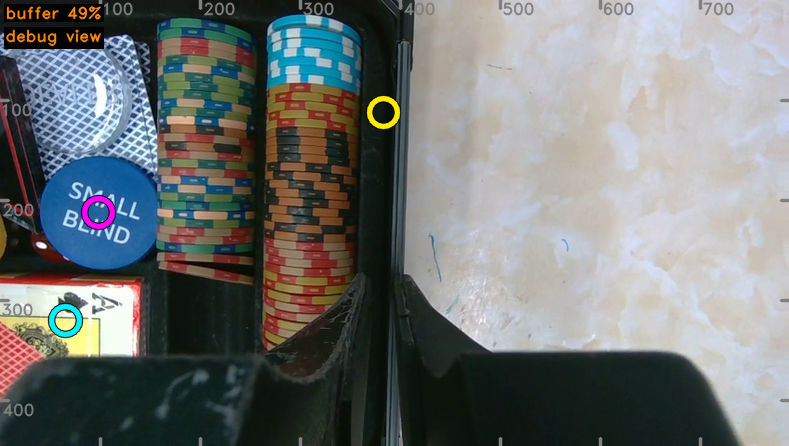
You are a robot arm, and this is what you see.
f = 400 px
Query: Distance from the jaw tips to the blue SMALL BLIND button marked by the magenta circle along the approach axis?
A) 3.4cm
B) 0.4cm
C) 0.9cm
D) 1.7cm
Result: A
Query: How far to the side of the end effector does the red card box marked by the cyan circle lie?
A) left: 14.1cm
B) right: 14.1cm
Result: A
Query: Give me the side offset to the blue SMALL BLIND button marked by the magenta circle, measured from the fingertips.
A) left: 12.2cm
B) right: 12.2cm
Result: A
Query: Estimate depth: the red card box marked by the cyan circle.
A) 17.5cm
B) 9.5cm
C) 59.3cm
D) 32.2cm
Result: A
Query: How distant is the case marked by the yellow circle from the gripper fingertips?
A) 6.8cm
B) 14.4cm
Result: A
